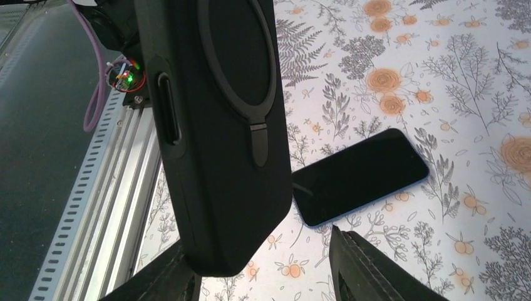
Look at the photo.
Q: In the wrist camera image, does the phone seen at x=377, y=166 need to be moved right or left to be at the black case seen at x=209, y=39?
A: left
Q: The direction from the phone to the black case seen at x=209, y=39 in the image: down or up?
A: up
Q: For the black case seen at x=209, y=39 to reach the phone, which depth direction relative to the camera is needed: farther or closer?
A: farther
